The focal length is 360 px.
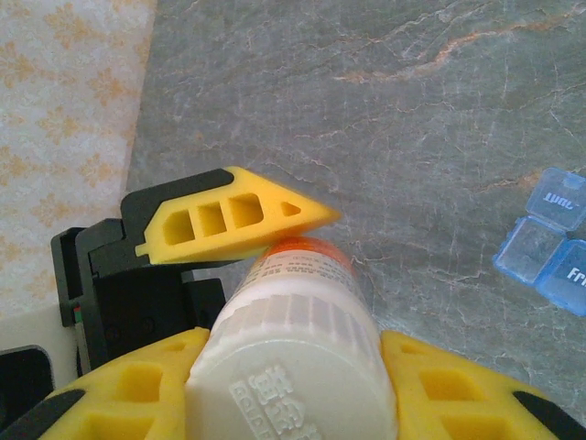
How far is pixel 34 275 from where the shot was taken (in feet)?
1.983

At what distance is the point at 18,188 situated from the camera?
0.540m

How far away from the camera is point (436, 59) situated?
272mm

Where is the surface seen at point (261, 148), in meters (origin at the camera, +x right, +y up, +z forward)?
(-0.039, 0.076, 0.397)

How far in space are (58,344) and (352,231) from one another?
24.3 centimetres

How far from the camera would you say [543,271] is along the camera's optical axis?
216 mm

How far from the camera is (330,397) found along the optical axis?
6.1 cm

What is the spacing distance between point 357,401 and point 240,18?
0.442 meters

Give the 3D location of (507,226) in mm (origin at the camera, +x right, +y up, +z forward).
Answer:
(147, -7, 247)

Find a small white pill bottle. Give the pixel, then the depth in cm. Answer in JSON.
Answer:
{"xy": [307, 302], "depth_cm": 7.2}

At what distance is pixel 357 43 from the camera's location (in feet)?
1.032

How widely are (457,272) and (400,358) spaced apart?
0.721 ft

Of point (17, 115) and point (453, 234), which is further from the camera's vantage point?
point (17, 115)

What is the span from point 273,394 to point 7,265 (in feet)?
2.249

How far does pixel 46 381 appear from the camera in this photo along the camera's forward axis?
124 mm

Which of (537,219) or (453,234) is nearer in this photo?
(537,219)

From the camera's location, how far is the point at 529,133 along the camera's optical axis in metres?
0.236

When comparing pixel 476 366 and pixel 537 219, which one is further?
pixel 537 219
